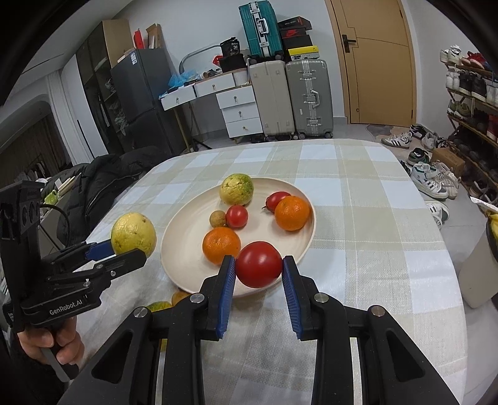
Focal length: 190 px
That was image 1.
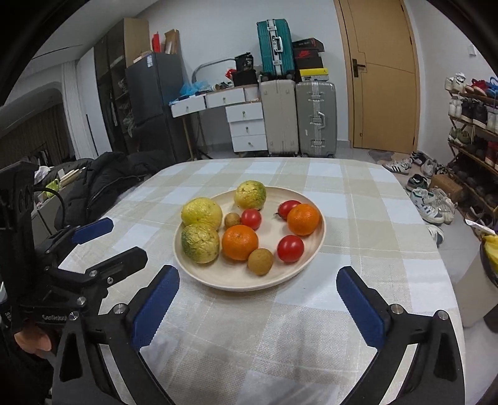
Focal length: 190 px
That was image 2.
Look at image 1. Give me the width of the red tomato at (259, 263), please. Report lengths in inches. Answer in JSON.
{"value_in": 1.2}

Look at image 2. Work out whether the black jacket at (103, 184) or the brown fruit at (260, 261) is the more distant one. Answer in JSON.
{"value": "black jacket"}

